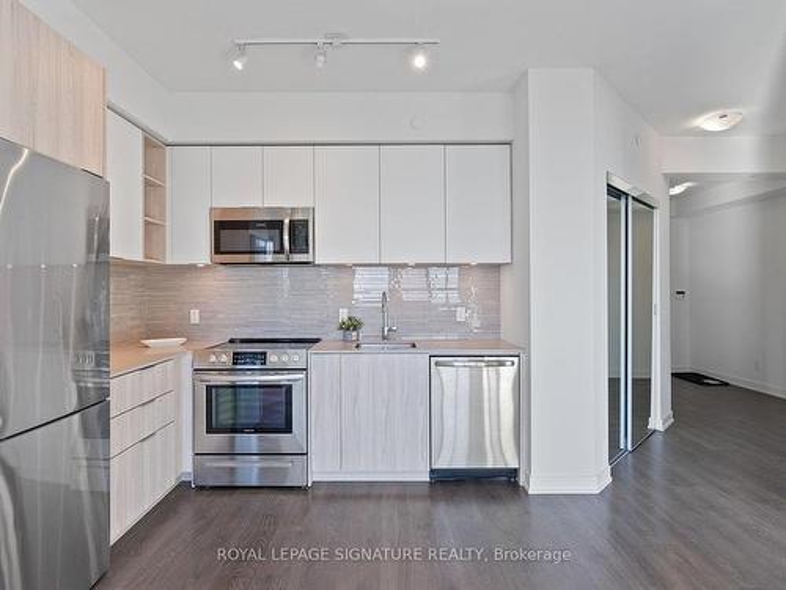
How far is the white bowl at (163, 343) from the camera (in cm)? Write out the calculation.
Edge pixels: (141, 343), (187, 341)
Actual size ≈ 32.7 cm
Size in pixels = √((187 - 141)² + (343 - 341)²) = 46 px
Focal length ≈ 500 px
Depth = focal length · actual size / size in pixels = 500 · 32.7 / 46 = 355.4 cm
